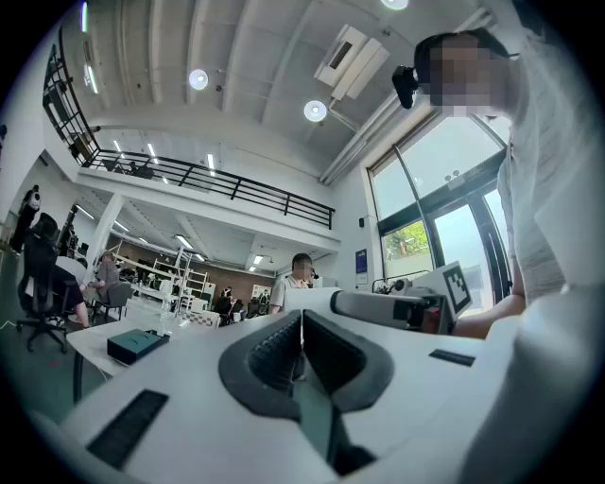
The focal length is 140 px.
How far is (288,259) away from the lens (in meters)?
5.26

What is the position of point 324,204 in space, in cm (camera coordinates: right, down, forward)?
(68.9, -102.1, 400.2)

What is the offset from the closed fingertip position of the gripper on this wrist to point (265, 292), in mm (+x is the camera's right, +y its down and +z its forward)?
(-1662, 2396, 6201)

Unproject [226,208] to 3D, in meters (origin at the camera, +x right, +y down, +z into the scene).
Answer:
(-1.428, -0.609, 2.530)

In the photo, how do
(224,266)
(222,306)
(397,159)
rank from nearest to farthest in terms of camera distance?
1. (397,159)
2. (222,306)
3. (224,266)

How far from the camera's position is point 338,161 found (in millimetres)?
3501

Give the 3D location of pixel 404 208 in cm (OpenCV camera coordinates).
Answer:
(179.9, -55.2, 213.9)

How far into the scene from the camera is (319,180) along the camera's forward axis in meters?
4.26

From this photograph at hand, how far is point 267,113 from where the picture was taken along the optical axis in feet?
10.61

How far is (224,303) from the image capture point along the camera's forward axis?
11.440 ft

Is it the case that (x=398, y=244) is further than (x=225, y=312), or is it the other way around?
(x=225, y=312)

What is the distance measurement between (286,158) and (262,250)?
2.94 m

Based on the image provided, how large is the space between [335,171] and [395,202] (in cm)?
204.5

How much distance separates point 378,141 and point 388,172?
773 millimetres

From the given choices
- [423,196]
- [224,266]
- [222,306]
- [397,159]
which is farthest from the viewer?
[224,266]

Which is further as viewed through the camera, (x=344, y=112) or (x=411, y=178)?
(x=344, y=112)

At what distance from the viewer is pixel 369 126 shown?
97.83 inches

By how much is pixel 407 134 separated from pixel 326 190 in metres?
2.63

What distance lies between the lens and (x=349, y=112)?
2.78 m

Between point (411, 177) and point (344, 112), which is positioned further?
point (344, 112)

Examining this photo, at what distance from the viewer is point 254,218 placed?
2744 millimetres

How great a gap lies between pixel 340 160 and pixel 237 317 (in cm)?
571.2

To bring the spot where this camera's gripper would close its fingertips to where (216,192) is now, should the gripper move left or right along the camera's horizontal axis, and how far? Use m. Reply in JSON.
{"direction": "left", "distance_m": 1.842}

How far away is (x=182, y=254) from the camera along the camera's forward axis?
234.3cm

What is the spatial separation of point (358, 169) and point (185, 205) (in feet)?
13.04

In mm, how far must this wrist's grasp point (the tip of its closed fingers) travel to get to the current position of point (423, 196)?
2870

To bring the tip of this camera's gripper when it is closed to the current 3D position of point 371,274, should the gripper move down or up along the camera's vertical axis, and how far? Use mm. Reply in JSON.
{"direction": "down", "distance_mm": 538}
